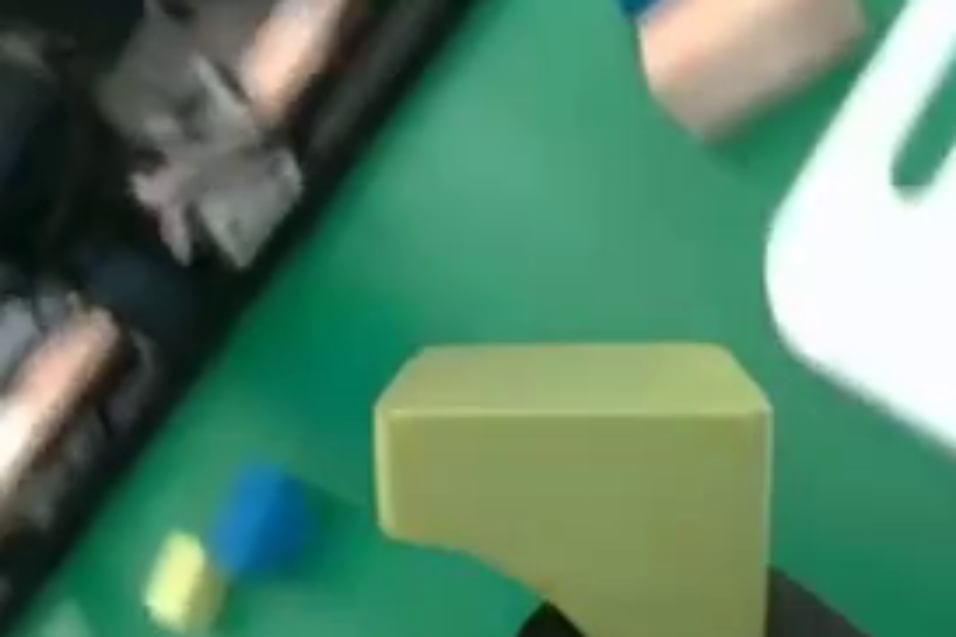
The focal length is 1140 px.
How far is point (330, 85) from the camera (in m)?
0.495
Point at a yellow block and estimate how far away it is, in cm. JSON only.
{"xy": [190, 579], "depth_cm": 40.9}
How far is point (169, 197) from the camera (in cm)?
49.8
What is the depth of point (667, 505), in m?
0.083
